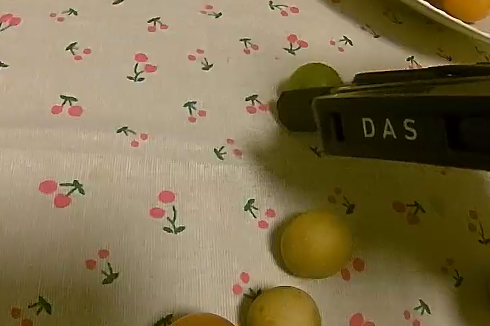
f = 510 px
To place the cherry-print cloth near (31, 154) at the yellow-green fruit near (317, 240), which direction across the image would it travel, left or right?
right

Should the cherry-print cloth near (31, 154) go down or up in the frame in order to reach the yellow-green fruit near (317, 240)?
down

Quick check: is the yellow-green fruit near (317, 240) less than 6 centimeters wide? Return a boolean.
true

